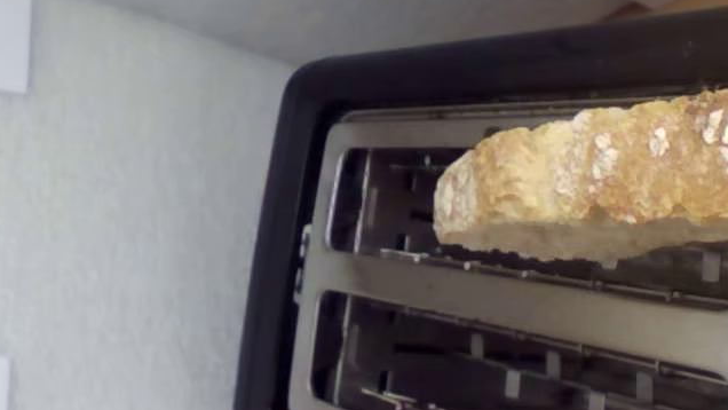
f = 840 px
What is the depth value of pixel 23,128? 531 millimetres.
depth from camera for the silver top plate near 535,302 366 millimetres.
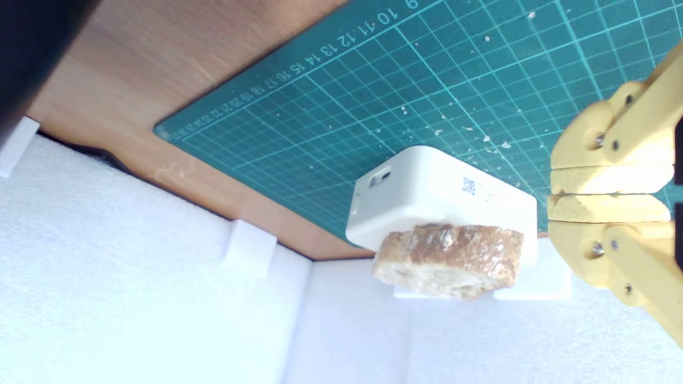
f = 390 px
What is the depth value of the bread near 449,260? 268 millimetres.
depth from camera for the white block near 426,197 298 millimetres.
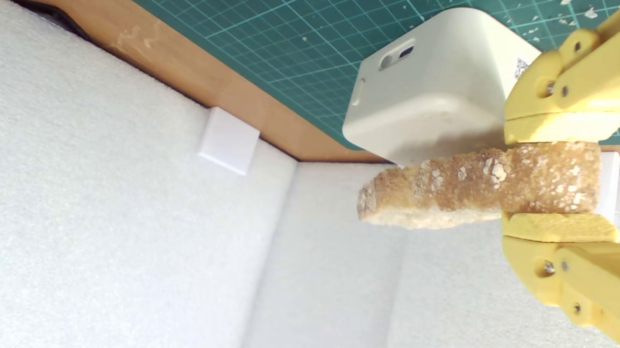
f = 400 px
What is the depth value of pixel 197,253? 510 millimetres.
depth from camera for pixel 191,220 504 millimetres.
